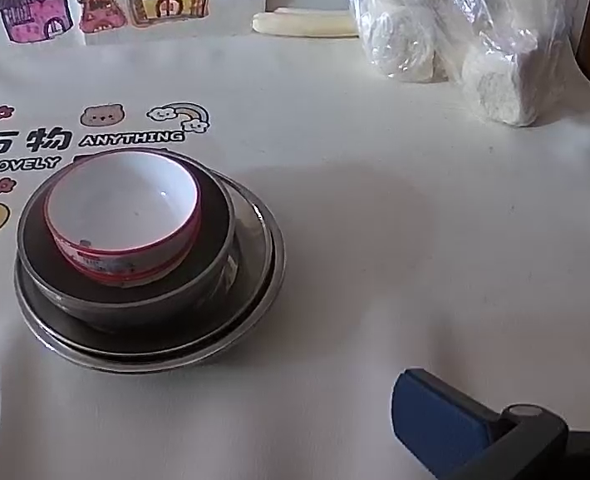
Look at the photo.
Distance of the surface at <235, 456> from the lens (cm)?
Depth: 30.9cm.
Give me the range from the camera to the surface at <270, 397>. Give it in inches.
13.2in.
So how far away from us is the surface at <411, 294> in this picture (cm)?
Its depth is about 39.1cm.
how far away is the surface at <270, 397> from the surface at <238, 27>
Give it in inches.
About 16.3in.
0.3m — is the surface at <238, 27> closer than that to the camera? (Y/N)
N.
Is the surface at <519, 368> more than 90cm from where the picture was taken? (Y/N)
N.
